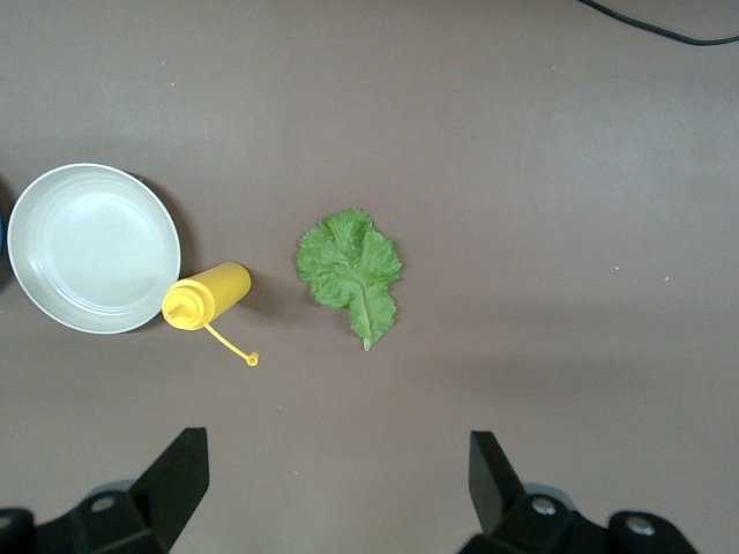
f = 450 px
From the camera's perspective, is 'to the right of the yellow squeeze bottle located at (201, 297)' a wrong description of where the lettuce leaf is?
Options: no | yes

no

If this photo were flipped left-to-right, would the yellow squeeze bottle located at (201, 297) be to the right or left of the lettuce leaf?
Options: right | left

right

